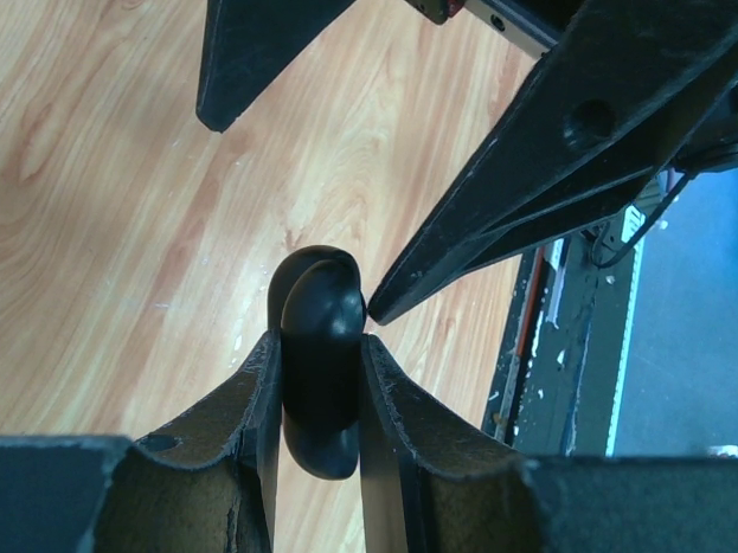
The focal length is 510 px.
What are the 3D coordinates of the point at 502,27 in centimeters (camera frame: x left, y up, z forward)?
(-4.0, 7.5, 15.8)

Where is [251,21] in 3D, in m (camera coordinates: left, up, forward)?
(0.036, 0.079, 0.156)

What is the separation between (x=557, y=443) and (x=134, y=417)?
1.160ft

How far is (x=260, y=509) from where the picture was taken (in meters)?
0.081

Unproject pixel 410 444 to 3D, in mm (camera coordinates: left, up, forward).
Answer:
(-6, -24, 75)

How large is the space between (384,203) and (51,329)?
0.780 feet

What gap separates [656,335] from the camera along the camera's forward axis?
562 mm

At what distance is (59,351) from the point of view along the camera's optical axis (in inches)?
10.10

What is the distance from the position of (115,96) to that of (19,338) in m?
0.147

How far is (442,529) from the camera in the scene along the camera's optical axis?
0.174ft

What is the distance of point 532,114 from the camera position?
100 millimetres

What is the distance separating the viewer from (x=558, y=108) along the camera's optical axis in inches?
3.80

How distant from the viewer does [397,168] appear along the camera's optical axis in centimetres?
40.1

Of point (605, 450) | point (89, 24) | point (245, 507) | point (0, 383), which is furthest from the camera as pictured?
point (605, 450)

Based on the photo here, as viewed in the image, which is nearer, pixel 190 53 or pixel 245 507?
pixel 245 507

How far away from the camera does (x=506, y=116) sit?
105 millimetres

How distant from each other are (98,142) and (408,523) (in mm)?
291

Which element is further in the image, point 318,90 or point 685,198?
point 685,198

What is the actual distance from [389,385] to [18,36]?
0.974 feet

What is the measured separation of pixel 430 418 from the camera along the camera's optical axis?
0.289ft

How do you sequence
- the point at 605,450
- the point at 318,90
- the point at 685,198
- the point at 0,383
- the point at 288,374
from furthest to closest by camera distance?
the point at 685,198 > the point at 605,450 > the point at 318,90 > the point at 0,383 > the point at 288,374

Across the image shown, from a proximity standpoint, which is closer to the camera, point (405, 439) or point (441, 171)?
point (405, 439)

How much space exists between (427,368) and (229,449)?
1.085 feet
